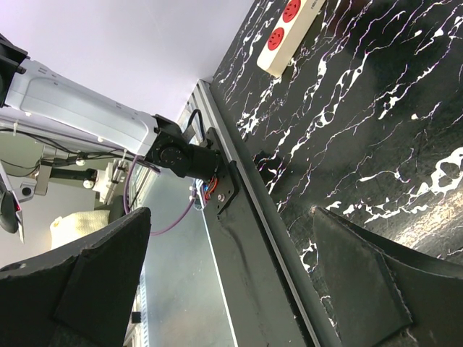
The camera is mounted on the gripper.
the beige power strip forward distance from tips along the gripper's axis (cm)	36
the beige power strip sideways distance from gripper (cm)	right by 10
